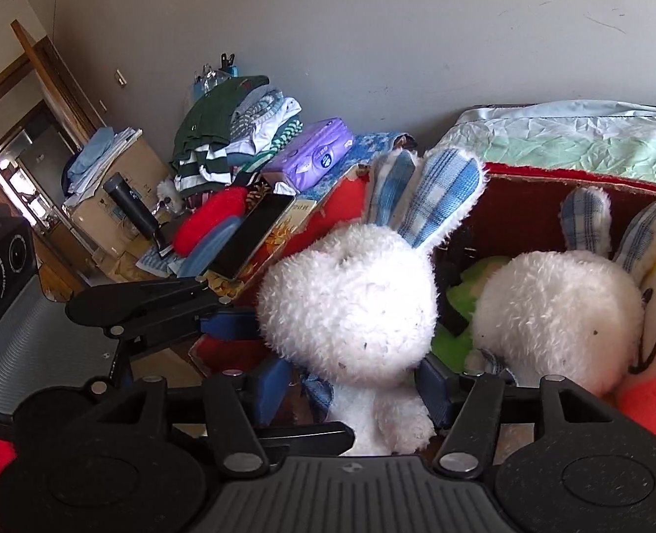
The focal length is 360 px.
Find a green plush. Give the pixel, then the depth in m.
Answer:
(458, 300), 0.198 m

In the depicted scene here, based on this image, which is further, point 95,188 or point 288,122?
point 95,188

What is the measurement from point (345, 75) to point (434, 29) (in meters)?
0.24

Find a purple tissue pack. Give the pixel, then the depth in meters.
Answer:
[310,152], 0.621 meters

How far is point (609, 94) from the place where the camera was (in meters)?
0.39

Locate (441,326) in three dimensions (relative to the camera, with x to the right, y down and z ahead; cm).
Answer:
(6.1, 3.3, 18.9)

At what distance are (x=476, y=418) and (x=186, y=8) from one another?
1145 millimetres

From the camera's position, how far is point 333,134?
639 millimetres

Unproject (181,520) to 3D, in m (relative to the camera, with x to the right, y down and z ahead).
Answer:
(-0.021, 0.036, 0.040)

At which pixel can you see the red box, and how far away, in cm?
(576,177), 16.5 cm

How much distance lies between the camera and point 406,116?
2.282 ft

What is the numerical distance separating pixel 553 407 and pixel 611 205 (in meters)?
0.15

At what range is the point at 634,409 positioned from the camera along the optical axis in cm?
9.4

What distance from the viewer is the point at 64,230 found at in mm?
3299

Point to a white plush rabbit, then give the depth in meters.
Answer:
[354,310], 0.130 meters

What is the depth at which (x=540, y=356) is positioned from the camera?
11.4cm

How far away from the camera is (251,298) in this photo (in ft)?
0.77

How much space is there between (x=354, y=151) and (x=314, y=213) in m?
0.44

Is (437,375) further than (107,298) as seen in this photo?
No

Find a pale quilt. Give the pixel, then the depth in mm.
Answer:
(601, 137), 356 mm

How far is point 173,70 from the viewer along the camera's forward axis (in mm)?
1082

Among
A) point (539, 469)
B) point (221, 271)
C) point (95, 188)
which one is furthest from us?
point (95, 188)
